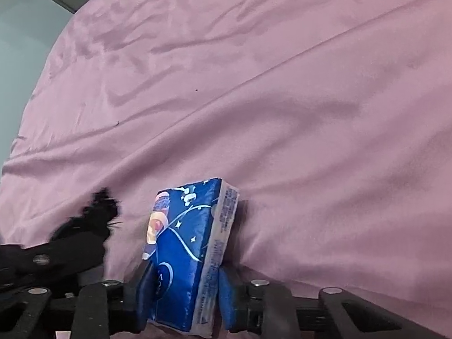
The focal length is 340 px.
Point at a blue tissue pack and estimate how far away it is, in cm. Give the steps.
Position in the image: (190, 220)
Edge pixels: (170, 326), (199, 182)
Size in the image = √((199 − 170)² + (326 − 182)²) = 147 px
Real size ≈ 6.0 cm
Depth = focal length × real size / size in the image = 340 × 6.0 / 147 = 13.9 cm
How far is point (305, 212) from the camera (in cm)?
13.8
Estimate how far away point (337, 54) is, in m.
0.15
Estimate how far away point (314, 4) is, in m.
0.17
